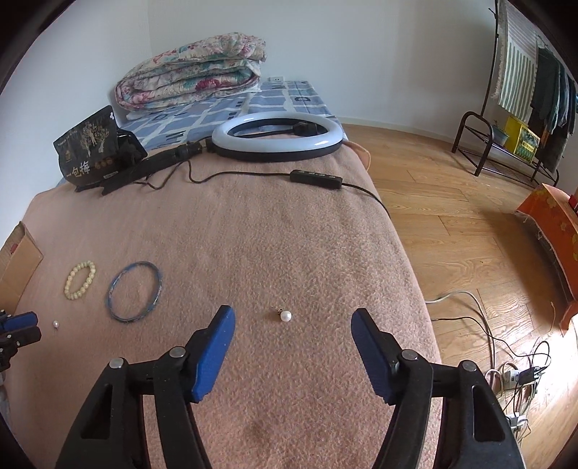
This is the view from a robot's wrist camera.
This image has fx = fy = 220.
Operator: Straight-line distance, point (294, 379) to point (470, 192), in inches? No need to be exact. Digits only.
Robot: 50
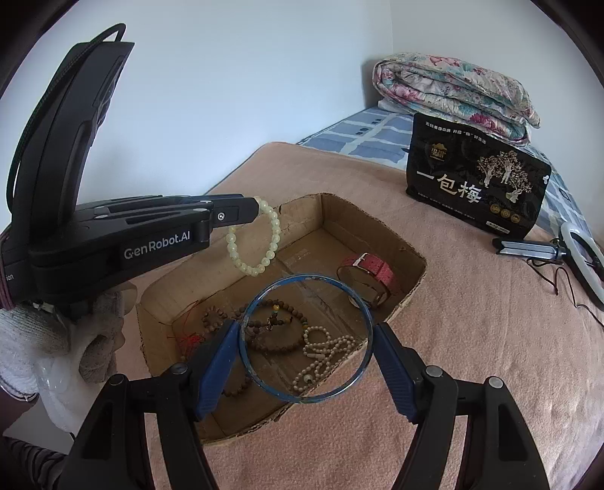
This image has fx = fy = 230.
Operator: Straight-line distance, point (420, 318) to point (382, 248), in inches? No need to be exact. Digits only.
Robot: 4
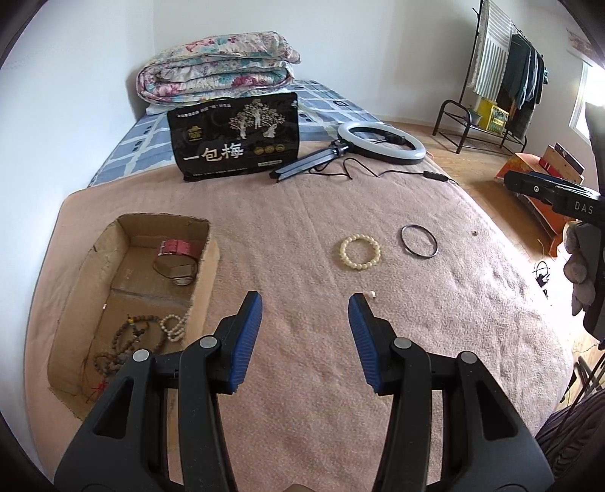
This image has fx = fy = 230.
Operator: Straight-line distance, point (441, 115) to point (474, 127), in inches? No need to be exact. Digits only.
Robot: 12
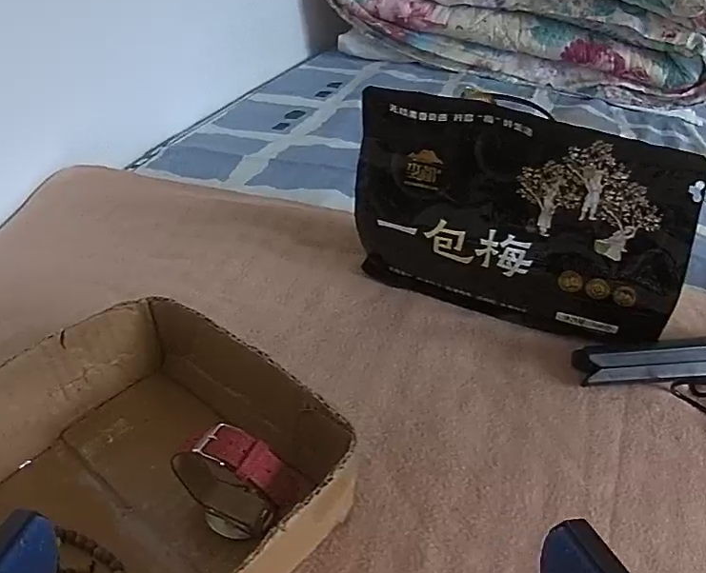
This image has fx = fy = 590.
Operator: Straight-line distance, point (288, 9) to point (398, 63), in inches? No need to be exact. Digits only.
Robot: 9
